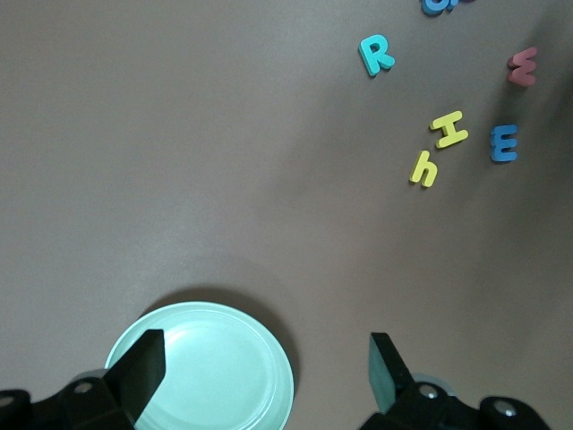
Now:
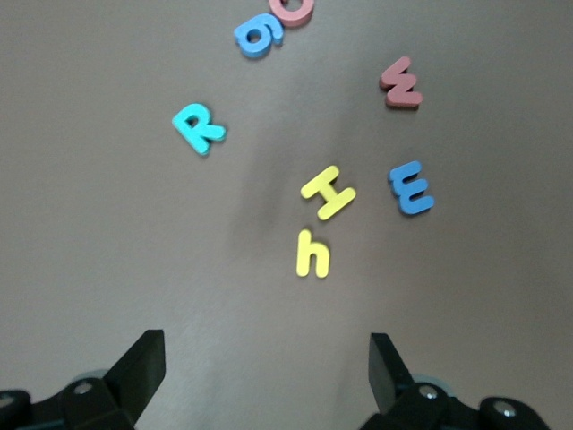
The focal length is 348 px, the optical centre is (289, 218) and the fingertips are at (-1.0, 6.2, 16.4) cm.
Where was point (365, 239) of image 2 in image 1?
[462, 169]
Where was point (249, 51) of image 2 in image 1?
[429, 8]
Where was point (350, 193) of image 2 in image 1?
[464, 134]
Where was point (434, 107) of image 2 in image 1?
[539, 91]
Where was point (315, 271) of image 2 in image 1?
[424, 181]
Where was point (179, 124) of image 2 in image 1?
[365, 46]
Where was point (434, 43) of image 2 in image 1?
[557, 43]
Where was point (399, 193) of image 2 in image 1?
[495, 145]
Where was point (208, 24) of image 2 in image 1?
out of view
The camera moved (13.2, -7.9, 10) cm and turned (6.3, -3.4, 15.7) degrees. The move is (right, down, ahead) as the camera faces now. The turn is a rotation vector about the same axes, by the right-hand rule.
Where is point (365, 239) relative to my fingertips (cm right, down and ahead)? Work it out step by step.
In image 1: (462, 169)
Lens distortion: small
Without the rotation = (462, 169) rotated by (-6.3, 3.4, -15.7) degrees = (470, 158)
Shift in x = 470 − 365 = 105 px
Pixels from centre = 470 − 289 = 181 px
Depth = (focal length × move right − pixels from centre × move ahead) / shift = (348 × 13.2 − 181 × 10) / 105 = (4593.6 − 1810) / 105 = 2783.6 / 105 = 26.5 cm
Right of the camera = (x − centre x) × depth / focal length = (365 − 289) × 26.5 / 348 = 5.8 cm
Down from the camera = (y − centre y) × depth / focal length = (239 − 218) × 26.5 / 348 = 1.6 cm
From the fingertips = (right, down, depth) − fingertips = (5.8, 1.6, 26.5) − (-1.0, 6.2, 16.4) = (6.8, -4.6, 10.1) cm
Would the fingertips close on that exact spot? no
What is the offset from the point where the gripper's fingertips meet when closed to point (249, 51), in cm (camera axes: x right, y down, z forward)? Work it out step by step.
In image 1: (429, 8)
Lens distortion: small
Without the rotation = (429, 8) rotated by (-6.3, 3.4, -15.7) degrees = (389, 23)
Shift in x = 389 − 249 = 140 px
Pixels from centre = 389 − 289 = 100 px
Depth = (focal length × move right − pixels from centre × move ahead) / shift = (348 × 13.2 − 100 × 10) / 140 = (4593.6 − 1000) / 140 = 3593.6 / 140 = 25.7 cm
Right of the camera = (x − centre x) × depth / focal length = (249 − 289) × 25.7 / 348 = -3.0 cm
Down from the camera = (y − centre y) × depth / focal length = (51 − 218) × 25.7 / 348 = -12.3 cm
From the fingertips = (right, down, depth) − fingertips = (-3.0, -12.3, 25.7) − (-1.0, 6.2, 16.4) = (-2.0, -18.5, 9.3) cm
Would the fingertips close on that exact spot? no
